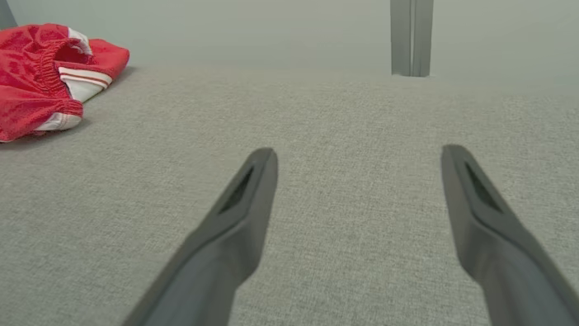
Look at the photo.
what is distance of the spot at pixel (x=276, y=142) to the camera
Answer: roughly 35.7 cm
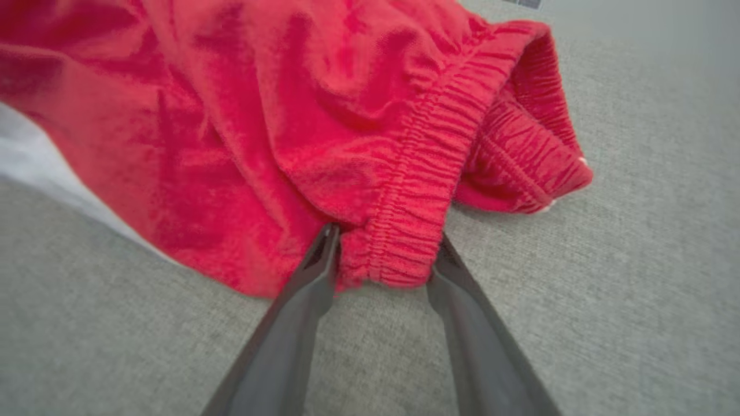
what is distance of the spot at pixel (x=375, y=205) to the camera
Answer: roughly 9.1 cm
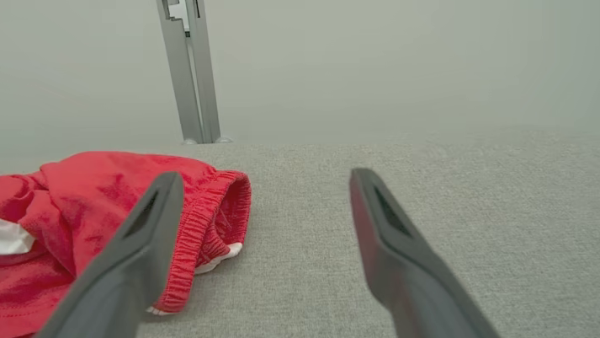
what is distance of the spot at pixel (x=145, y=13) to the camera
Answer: roughly 67.8 cm
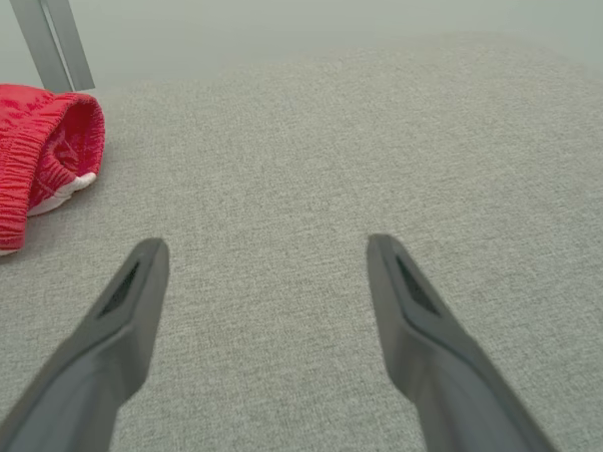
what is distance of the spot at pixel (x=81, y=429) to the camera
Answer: roughly 6.6 cm
